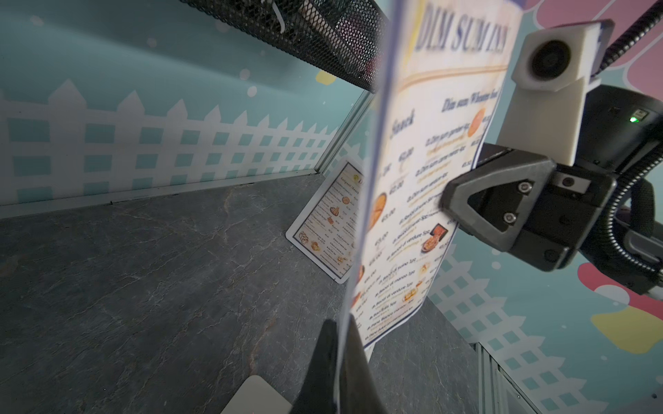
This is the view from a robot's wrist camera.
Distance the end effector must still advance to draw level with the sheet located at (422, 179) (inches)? About 1.3 inches
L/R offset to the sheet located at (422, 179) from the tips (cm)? 3.9 centimeters to the right
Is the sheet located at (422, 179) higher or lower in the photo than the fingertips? Higher
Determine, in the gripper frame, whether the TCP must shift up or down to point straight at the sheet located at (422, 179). Up
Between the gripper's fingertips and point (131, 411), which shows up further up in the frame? The gripper's fingertips
